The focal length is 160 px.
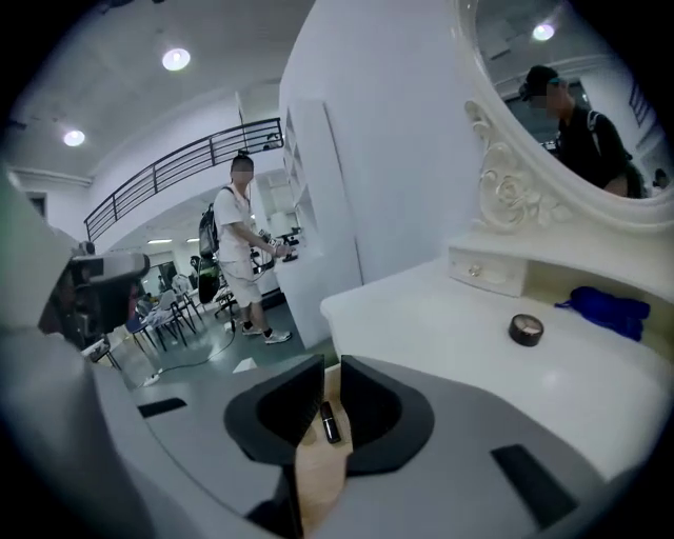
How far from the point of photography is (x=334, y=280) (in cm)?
115.1

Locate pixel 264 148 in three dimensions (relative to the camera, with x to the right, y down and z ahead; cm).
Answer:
(-140.5, -267.7, 261.1)

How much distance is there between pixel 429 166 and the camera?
1.328 ft

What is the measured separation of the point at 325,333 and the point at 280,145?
3.67 m

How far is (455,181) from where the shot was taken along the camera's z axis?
34.5 cm

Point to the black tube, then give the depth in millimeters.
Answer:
[331,420], 216 millimeters

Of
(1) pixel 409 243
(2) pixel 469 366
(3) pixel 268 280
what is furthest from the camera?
(3) pixel 268 280

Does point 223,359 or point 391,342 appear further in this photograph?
point 223,359

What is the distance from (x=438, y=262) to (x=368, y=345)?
1.297ft

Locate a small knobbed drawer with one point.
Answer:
[486, 271]

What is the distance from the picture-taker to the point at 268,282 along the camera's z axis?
2.18 m

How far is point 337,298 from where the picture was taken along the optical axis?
1.288ft

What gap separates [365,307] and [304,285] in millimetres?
815

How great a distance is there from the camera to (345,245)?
1.11 meters

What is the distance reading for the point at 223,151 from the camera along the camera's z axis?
2.34m

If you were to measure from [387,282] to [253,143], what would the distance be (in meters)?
3.91

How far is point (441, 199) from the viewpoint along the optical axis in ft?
1.36

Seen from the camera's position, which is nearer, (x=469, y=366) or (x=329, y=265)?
(x=469, y=366)

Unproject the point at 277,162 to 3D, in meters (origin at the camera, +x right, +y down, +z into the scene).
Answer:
(-1.085, -2.270, 2.630)
